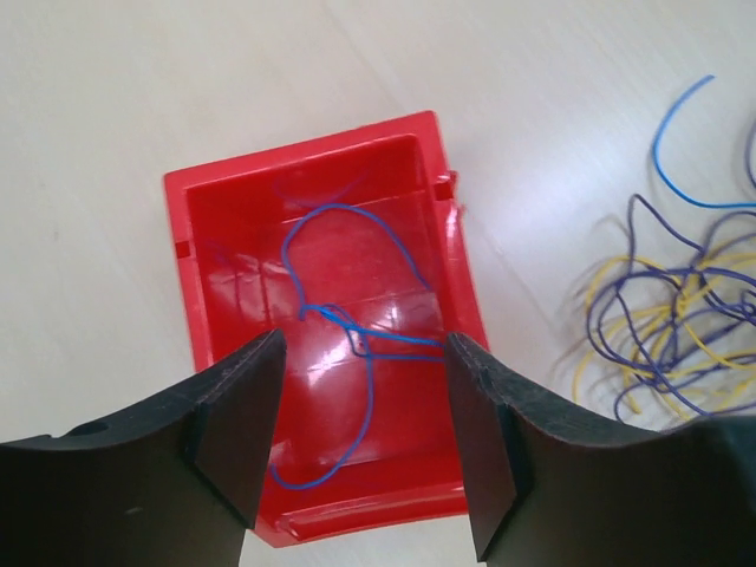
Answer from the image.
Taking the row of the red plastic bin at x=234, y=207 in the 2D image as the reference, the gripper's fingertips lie below it.
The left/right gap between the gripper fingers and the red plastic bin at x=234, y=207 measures 6.3 centimeters to the left.
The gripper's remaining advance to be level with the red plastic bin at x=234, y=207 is 8.5 centimeters.
